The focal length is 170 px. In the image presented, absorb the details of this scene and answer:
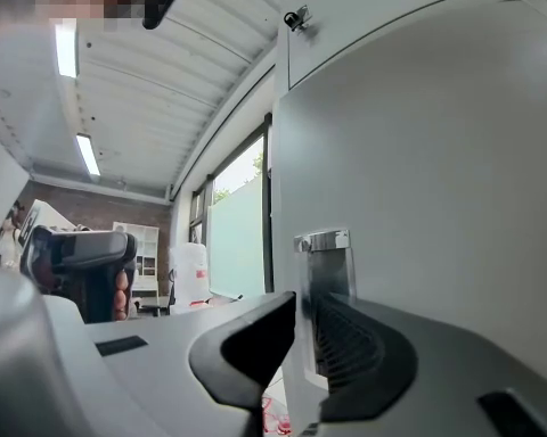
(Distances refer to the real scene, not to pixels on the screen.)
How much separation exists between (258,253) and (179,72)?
76.82 inches

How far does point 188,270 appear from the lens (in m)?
1.280

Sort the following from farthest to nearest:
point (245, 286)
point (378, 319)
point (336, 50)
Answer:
point (245, 286) > point (336, 50) > point (378, 319)

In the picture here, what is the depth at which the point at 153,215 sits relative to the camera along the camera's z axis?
3.960 meters

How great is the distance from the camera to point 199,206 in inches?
133.83

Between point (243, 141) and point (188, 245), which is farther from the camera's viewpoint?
point (243, 141)

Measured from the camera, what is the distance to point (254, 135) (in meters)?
1.890

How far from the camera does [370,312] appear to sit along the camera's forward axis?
0.068 metres

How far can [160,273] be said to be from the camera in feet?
12.463

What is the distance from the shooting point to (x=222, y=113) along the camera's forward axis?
1.720 m

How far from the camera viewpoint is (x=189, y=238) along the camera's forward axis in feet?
11.490

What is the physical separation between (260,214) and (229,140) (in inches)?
43.42

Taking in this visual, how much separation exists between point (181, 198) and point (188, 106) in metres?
2.138

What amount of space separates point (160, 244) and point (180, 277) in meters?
3.350

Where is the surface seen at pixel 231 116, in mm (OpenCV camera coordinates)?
(-480, -1074, 1693)

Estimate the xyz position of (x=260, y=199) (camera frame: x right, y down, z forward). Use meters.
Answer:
(-0.127, -0.177, 1.646)

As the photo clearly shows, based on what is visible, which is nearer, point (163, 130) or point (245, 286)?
point (245, 286)

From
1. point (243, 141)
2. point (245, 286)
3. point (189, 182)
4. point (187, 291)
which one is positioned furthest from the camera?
point (189, 182)

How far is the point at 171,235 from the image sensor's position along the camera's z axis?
151.50 inches

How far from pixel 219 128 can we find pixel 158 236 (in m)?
3.270

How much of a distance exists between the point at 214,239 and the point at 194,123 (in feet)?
5.323

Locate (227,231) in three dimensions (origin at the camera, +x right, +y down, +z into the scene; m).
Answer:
(-0.585, 0.166, 2.206)
